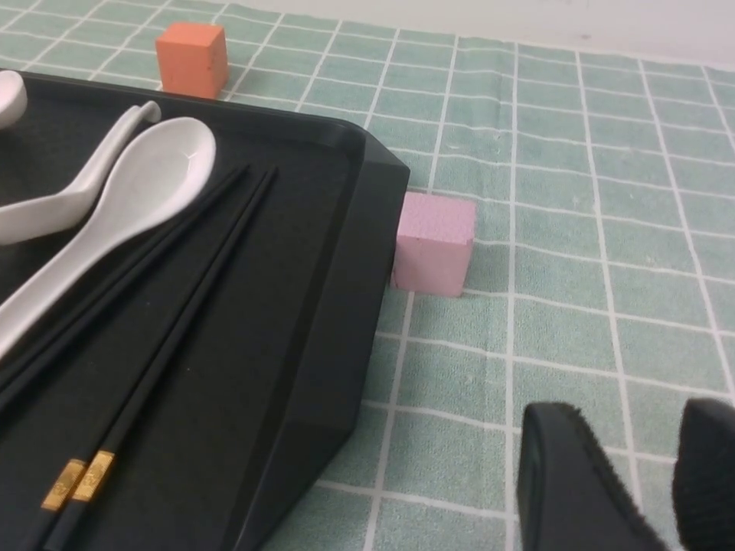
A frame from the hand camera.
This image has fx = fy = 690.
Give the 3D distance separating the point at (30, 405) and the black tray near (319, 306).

12.2 cm.

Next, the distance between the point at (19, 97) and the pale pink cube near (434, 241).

25.8 cm.

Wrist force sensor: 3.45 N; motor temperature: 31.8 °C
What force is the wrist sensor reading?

The wrist force sensor reads 3.45 N.

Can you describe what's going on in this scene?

A black tray holding white spoons and dark chopsticks sits on a green surface with a grid of white lines. Some small colored blocks rest on the surface beside the tray. The dark tips of a gripper show at the bottom right.

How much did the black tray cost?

I can't tell the tray's price from a photo.

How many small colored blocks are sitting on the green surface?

There are two small colored blocks on the surface.

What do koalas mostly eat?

Eucalyptus leaves.

